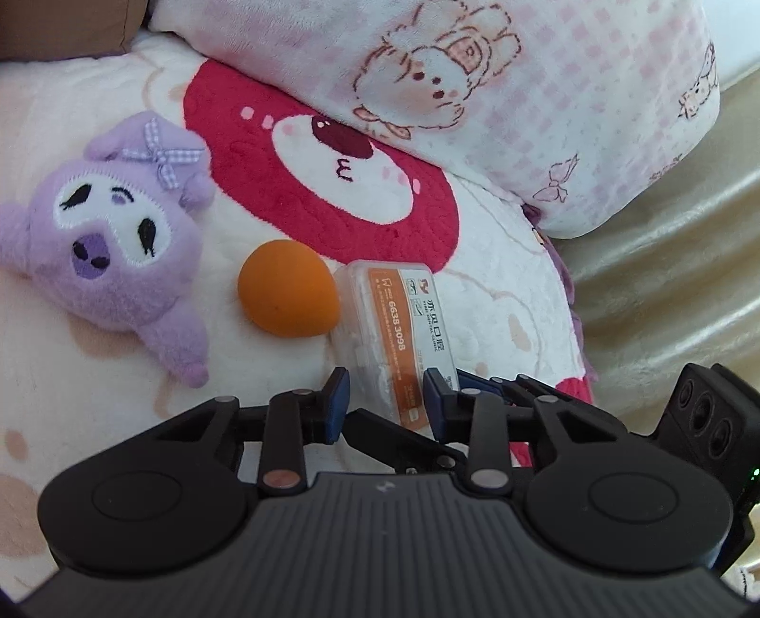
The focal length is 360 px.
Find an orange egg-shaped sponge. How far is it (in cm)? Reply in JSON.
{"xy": [286, 286], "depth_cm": 13.9}
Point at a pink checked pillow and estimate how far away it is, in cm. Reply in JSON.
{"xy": [565, 106], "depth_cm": 26.1}
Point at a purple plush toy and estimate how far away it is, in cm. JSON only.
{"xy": [107, 239], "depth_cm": 9.2}
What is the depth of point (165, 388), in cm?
12.0
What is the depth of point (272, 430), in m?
0.08
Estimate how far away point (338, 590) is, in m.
0.04
